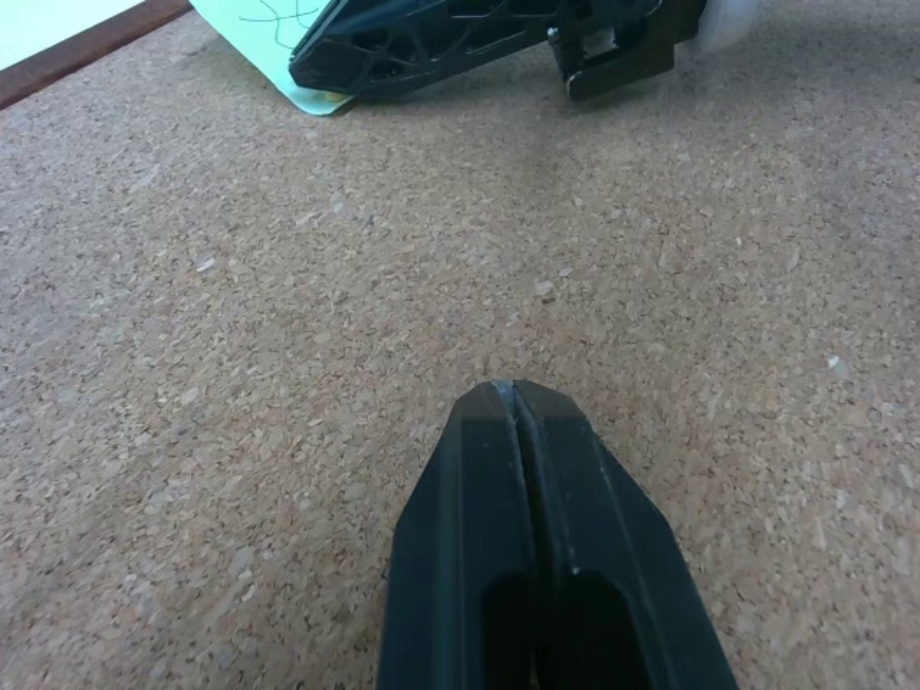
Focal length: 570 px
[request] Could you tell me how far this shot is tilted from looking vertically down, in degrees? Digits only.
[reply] 37
